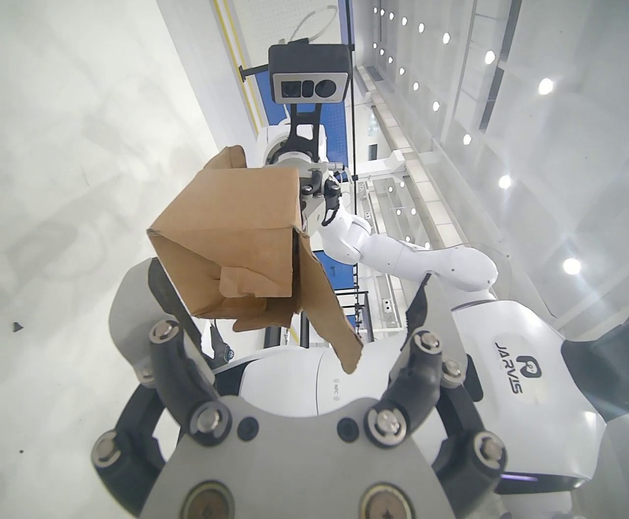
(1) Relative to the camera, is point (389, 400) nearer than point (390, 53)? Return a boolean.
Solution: true
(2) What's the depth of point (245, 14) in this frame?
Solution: 2.01 m
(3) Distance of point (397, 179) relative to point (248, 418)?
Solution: 6.85 m
